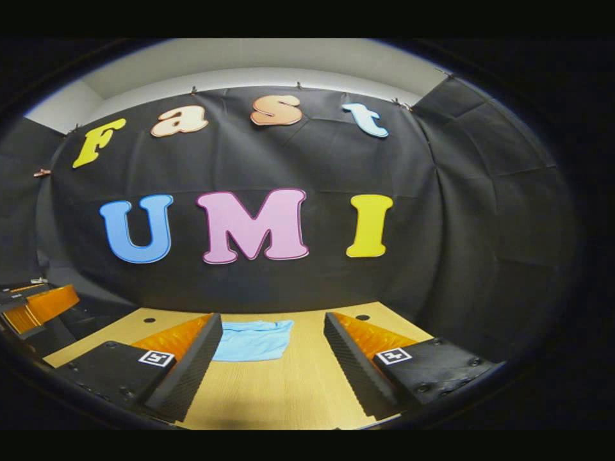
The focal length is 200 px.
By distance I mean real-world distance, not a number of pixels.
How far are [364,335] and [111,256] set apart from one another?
0.889 meters

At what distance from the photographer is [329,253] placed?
28.27 inches

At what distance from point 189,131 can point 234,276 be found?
0.649 meters

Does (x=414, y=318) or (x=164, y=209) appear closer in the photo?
(x=164, y=209)

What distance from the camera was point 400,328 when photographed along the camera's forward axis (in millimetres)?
590

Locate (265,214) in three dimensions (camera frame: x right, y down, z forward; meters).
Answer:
(-0.136, -0.062, 0.630)

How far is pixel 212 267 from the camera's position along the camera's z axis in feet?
2.056

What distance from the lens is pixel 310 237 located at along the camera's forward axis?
0.686 metres

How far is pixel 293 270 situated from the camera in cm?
69.9

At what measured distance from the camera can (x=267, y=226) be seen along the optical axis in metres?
0.640

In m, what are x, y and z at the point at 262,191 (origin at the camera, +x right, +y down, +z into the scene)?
(-0.143, -0.148, 0.614)

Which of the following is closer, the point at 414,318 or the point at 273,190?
the point at 273,190

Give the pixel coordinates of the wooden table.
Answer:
(282, 391)

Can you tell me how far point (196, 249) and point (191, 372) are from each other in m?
0.642

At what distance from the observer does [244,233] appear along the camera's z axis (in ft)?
2.050

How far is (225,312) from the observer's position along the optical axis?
678 mm

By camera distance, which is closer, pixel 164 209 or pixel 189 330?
pixel 189 330

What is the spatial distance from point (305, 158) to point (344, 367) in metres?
0.656
